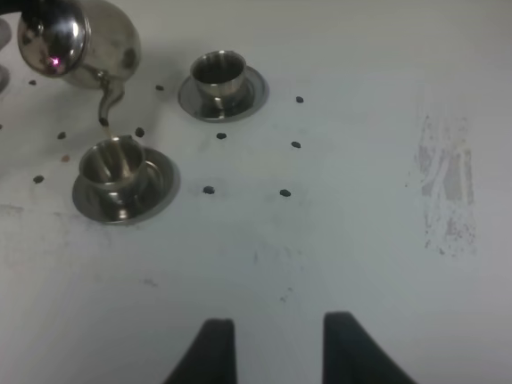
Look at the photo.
> Looking at the wrist camera feed, what's the up/down separation between the stainless steel teapot and the gripper's pointing line? In centimeters, please.
2.9 cm up.
> The stainless steel teapot: still ahead of the fingertips after they advance 45 cm in the direction they face? (yes/no)
No.
> what's the side-to-side gap from the fingers to the stainless steel teapot
In centimeters, please.
12.0 cm to the left.
